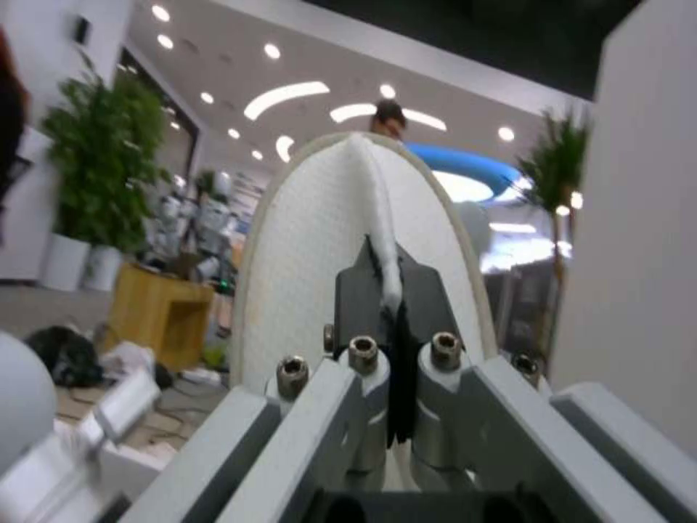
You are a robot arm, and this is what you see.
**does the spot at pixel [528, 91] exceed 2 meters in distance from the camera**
Yes.

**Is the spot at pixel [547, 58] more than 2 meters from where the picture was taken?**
Yes.

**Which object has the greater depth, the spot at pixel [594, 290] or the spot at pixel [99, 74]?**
The spot at pixel [99, 74].

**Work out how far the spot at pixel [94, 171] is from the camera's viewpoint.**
3.75 meters.

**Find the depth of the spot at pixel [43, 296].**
3.45 meters.

